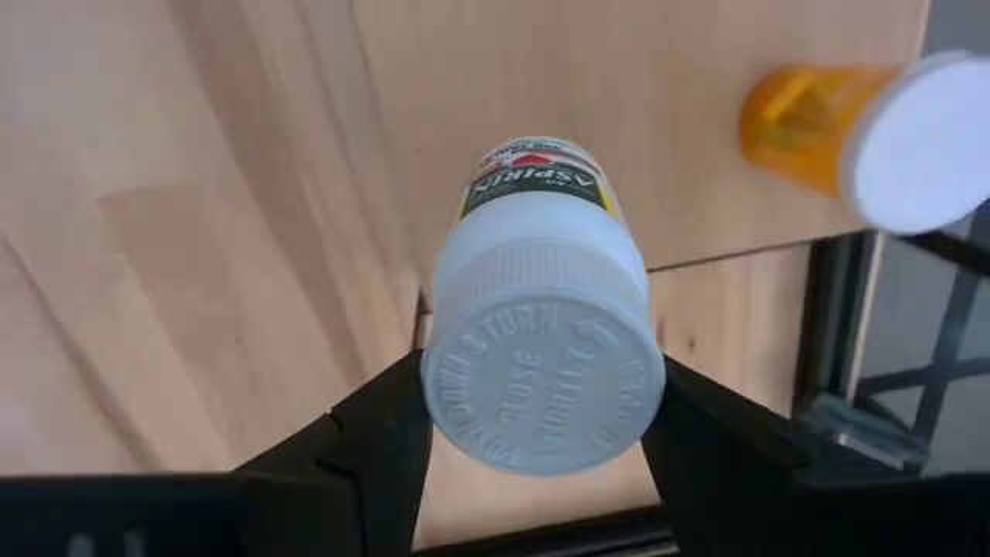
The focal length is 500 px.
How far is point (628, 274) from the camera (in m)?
0.094
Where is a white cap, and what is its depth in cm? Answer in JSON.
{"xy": [916, 157], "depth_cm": 13.5}
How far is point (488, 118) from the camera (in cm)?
18.3
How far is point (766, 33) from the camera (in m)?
0.178
